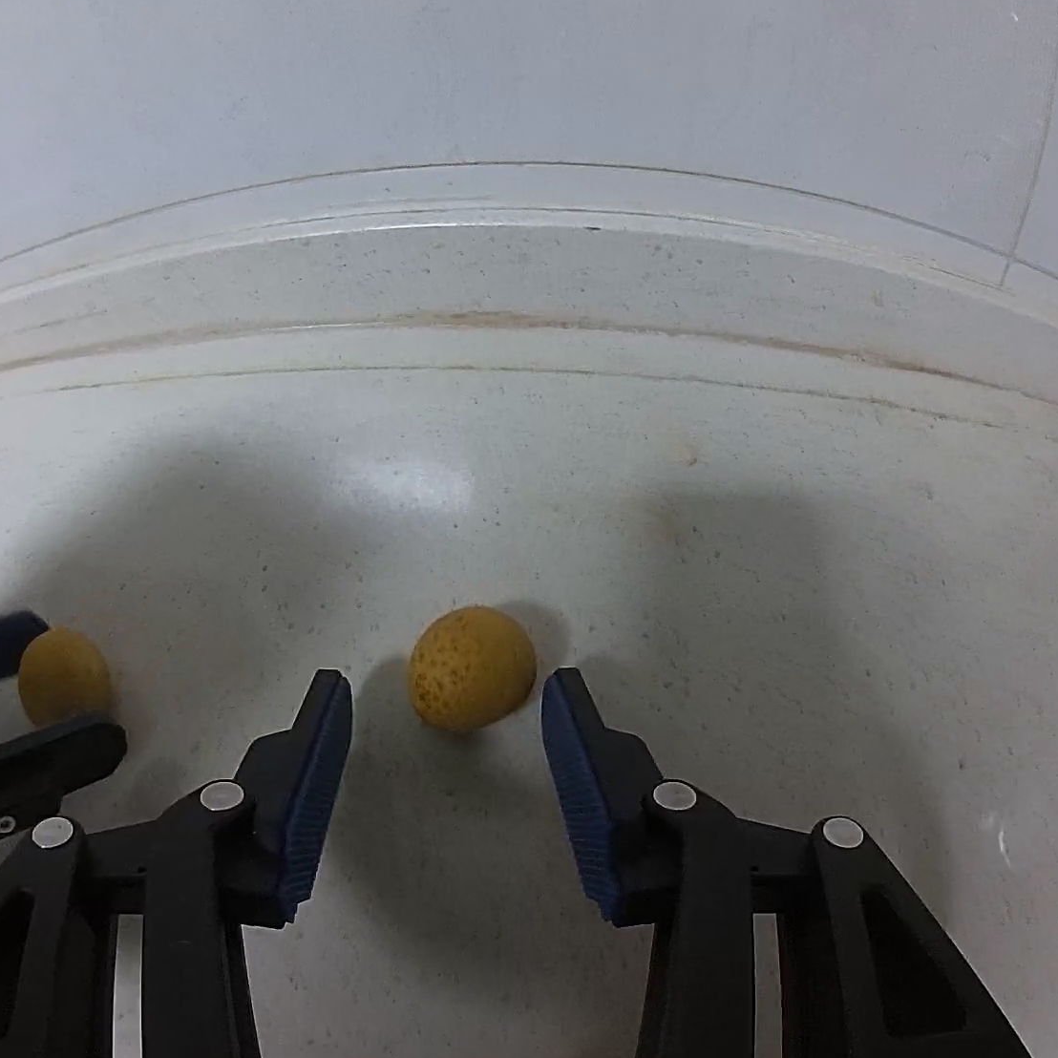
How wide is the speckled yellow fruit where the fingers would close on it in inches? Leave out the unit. 1.1
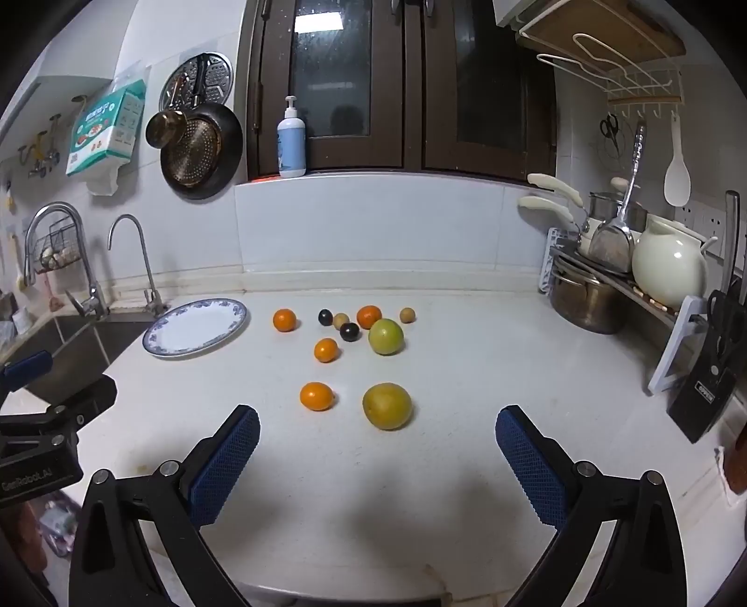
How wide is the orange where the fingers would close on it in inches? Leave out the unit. 1.6
